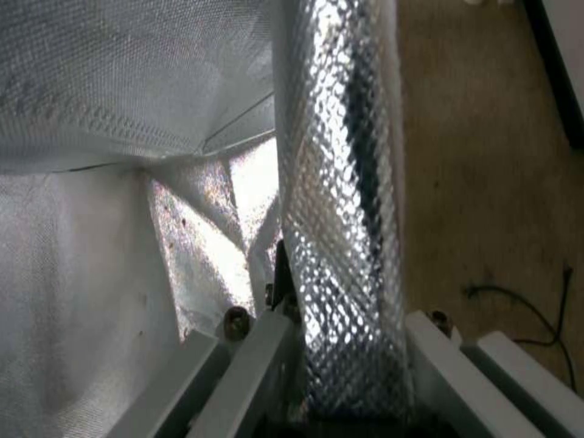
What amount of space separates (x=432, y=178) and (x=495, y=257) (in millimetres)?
230

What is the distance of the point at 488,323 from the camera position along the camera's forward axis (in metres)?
0.754

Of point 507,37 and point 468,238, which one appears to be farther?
point 507,37

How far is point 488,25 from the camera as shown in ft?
3.260

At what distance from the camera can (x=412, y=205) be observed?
84.0 cm

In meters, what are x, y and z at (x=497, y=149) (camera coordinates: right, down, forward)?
(0.617, -0.158, 0.880)

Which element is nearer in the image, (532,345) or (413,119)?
(532,345)

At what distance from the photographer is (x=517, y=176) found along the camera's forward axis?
0.857 metres

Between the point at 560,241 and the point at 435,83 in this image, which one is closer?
the point at 560,241

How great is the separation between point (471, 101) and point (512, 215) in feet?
0.966

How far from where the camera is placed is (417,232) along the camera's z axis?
2.701 ft

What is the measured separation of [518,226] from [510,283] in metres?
0.130

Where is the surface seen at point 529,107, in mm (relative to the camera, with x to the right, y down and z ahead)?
(737, -262, 909)

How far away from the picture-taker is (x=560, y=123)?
0.892 m

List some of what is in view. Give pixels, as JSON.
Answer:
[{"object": "foil wall", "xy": [340, 213]}]

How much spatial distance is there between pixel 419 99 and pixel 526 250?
444 mm

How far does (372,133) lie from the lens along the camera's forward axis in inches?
2.79

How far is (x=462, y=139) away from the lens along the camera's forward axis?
0.894 meters
